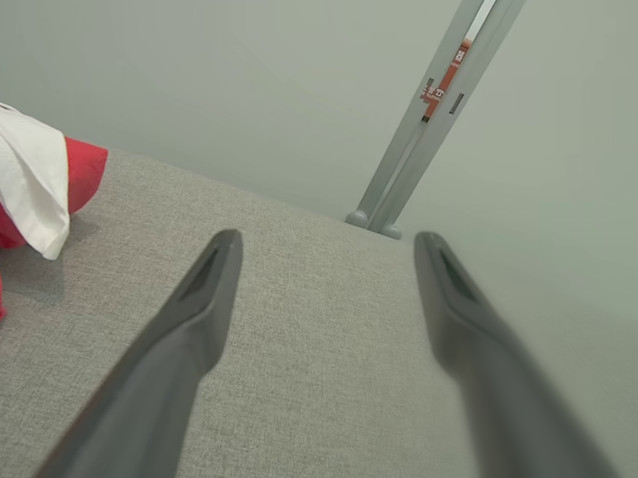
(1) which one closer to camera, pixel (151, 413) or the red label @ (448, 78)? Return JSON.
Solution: {"estimate": "pixel (151, 413)"}
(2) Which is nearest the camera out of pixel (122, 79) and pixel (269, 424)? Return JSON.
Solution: {"estimate": "pixel (269, 424)"}
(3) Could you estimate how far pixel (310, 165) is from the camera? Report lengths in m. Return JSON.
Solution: {"estimate_m": 0.737}
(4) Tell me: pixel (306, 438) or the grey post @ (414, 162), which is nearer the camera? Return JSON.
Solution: {"estimate": "pixel (306, 438)"}
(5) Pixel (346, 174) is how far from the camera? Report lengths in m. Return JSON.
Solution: {"estimate_m": 0.746}
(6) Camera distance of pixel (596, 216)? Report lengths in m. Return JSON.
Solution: {"estimate_m": 0.791}
